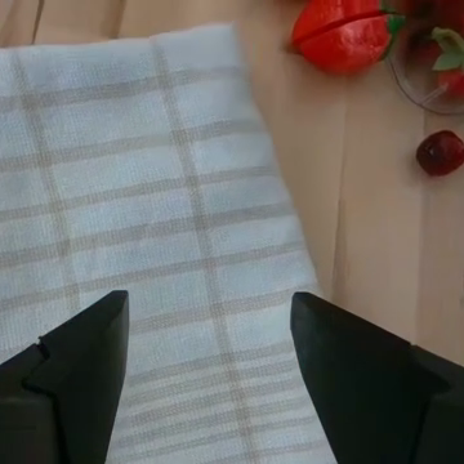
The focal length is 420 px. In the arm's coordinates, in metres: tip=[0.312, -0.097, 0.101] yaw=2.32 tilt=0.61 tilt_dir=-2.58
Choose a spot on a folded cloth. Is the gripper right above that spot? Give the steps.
Folded cloth: pixel (94, 193)
Going straight down, the gripper lands at: (174, 322)
Error right in the picture ≈ -0.037 m
Error up in the picture ≈ 0.055 m
Picture right, in the arm's axes = (cos(yaw), sin(yaw)) = (cos(2.32), sin(2.32)) = (-0.681, 0.732)
Picture up, in the arm's axes = (-sin(yaw), cos(yaw)) = (-0.732, -0.681)
Move = error right × picture right + error up × picture up = -0.037 × (-0.681, 0.732) + 0.055 × (-0.732, -0.681) = (-0.015, -0.065) m
Target = tip + move = (0.312, -0.097) + (-0.015, -0.065) = (0.297, -0.162) m
Distance to move = √((-0.015)² + (-0.065)²) = 0.067 m
Lined up (within 0.02 m)? 0.067 ≥ 0.02, so no
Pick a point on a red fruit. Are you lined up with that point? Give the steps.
Red fruit: pixel (344, 31)
Going straight down, the gripper lands at: (174, 322)
Error right in the picture ≈ 0.081 m
Error up in the picture ≈ 0.139 m
Picture right, in the arm's axes = (cos(yaw), sin(yaw)) = (cos(2.32), sin(2.32)) = (-0.681, 0.732)
Picture up, in the arm's axes = (-sin(yaw), cos(yaw)) = (-0.732, -0.681)
Move = error right × picture right + error up × picture up = 0.081 × (-0.681, 0.732) + 0.139 × (-0.732, -0.681) = (-0.157, -0.035) m
Target = tip + move = (0.312, -0.097) + (-0.157, -0.035) = (0.155, -0.132) m
Distance to move = √((-0.157)² + (-0.035)²) = 0.161 m
Lined up (within 0.02 m)? 0.161 ≥ 0.02, so no
